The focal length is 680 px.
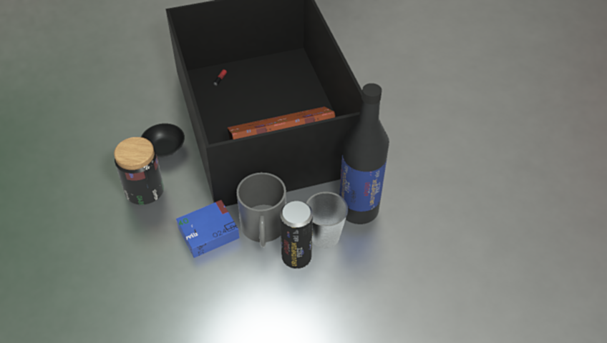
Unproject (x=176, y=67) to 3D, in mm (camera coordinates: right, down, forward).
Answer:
(-279, -229, 1488)

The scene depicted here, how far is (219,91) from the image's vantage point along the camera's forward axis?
1465 millimetres

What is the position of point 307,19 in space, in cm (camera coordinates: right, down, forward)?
(0.9, -33.0, 147.0)

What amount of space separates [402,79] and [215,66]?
417 mm

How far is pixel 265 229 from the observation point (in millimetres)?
1188

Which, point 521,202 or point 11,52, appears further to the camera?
point 11,52

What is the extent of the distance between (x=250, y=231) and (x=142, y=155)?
9.13 inches

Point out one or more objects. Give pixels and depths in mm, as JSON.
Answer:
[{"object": "mug", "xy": [260, 197], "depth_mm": 1249}, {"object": "bowl", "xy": [164, 138], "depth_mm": 1374}]

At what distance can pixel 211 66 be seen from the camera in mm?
1519

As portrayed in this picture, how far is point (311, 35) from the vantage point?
1470mm

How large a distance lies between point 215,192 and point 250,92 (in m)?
0.32

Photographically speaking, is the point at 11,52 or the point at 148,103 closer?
the point at 148,103

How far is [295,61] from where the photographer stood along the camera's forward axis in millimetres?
1530

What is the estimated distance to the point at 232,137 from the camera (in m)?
1.26

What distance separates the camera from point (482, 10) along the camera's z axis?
1662mm

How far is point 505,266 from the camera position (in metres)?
1.19

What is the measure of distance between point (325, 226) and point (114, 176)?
44.9 centimetres

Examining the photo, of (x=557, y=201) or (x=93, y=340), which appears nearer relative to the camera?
(x=93, y=340)
